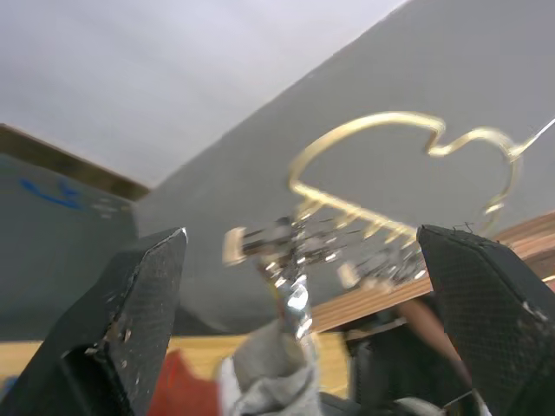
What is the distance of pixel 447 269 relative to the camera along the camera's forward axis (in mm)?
88

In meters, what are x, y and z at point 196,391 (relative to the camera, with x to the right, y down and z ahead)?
(-0.077, 0.182, 0.339)

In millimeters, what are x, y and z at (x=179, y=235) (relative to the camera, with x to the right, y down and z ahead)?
(-28, 8, 100)

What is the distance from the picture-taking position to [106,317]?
6.1cm

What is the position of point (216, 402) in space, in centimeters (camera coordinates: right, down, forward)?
(-5.9, 20.1, 35.2)

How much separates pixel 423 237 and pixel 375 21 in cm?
97.9

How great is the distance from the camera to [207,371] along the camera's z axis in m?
0.364

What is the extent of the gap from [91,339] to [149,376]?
0.85 inches

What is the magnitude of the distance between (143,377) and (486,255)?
0.257 ft

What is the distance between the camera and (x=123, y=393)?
0.062 metres

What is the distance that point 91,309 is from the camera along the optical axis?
0.063 metres

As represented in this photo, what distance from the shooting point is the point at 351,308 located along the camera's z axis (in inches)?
22.89

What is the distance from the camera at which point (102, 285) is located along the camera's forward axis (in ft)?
0.224

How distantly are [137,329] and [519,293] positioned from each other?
74 mm

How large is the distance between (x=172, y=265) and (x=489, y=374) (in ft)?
0.261

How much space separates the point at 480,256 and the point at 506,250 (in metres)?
0.010

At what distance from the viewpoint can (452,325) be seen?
90mm

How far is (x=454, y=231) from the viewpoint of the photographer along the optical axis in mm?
92
